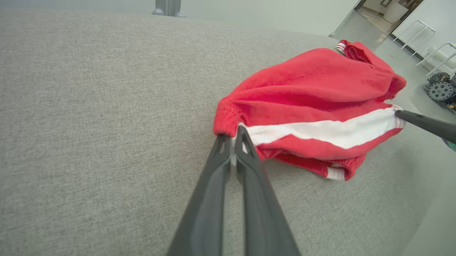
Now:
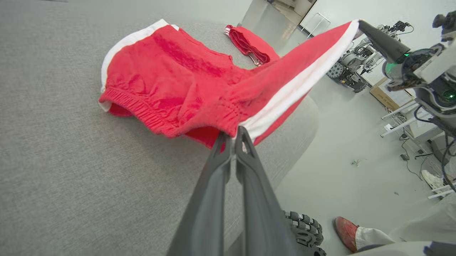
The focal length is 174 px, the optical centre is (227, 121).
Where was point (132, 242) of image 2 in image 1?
out of view
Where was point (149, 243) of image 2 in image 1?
out of view
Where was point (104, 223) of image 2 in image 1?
out of view
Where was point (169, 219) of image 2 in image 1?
out of view
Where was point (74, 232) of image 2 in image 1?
out of view
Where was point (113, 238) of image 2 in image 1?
out of view
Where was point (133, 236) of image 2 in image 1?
out of view
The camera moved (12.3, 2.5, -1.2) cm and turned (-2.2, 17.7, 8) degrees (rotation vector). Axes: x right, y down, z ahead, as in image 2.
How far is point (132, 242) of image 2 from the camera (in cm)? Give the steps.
Match in image 1: out of view, so can't triangulate
Depth ≈ 15.8 cm
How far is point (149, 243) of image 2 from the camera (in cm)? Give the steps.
Match in image 1: out of view, so can't triangulate
Depth ≈ 16.4 cm
